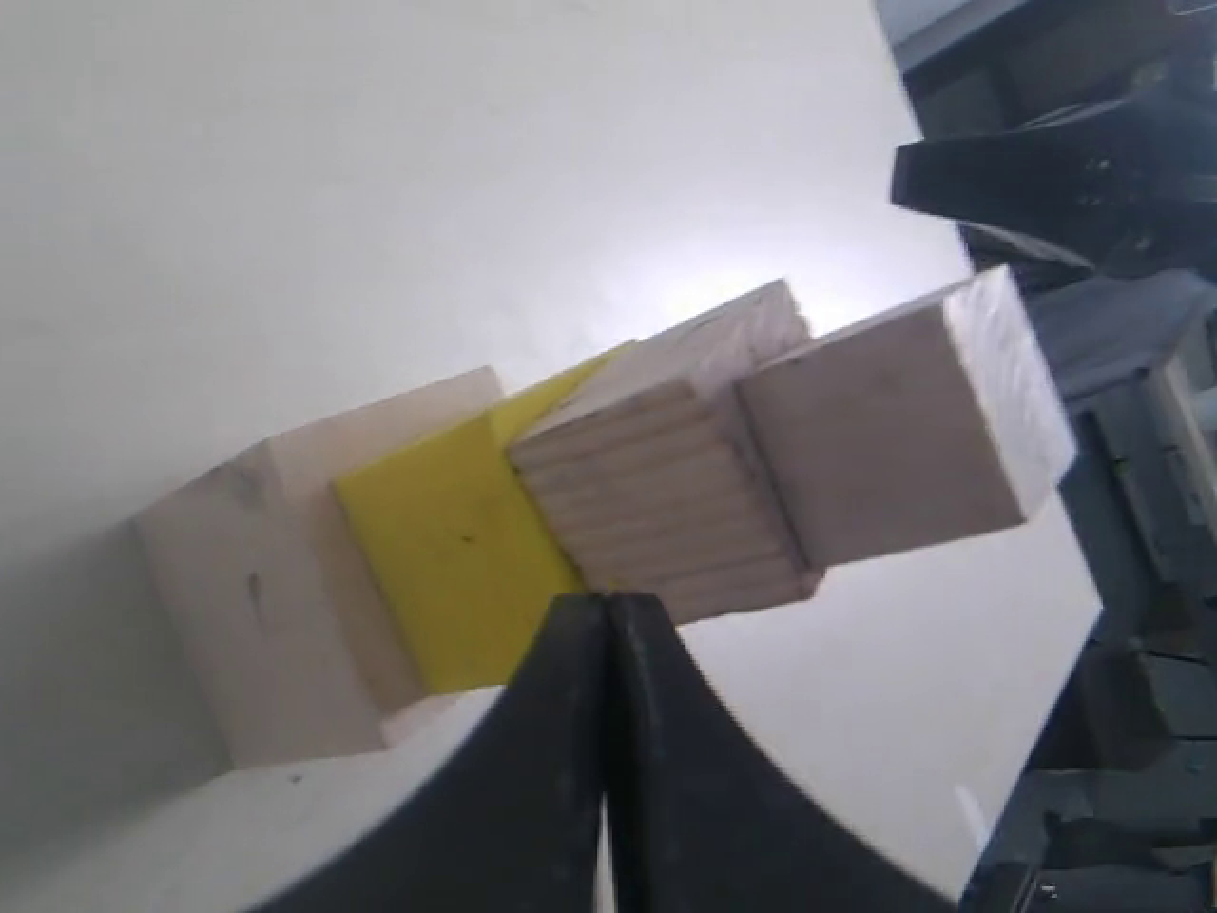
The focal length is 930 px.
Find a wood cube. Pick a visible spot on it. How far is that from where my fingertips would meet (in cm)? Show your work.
Where the fingertips would meet: at (618, 663), depth ≈ 12.0 cm
Wood cube: at (915, 427), depth ≈ 15.8 cm
Forward = object depth - fingertip depth = 15.8 - 12.0 = 3.8 cm
Right of the fingertips ≈ 5.1 cm
Down from the fingertips ≈ -3.0 cm
Straight-line distance = √(forward² + right² + down²) = √(3.8² + 5.1² + (-3.0)²) = 7.0 cm
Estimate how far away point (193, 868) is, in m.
0.259
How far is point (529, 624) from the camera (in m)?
0.208
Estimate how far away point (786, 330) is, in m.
0.193
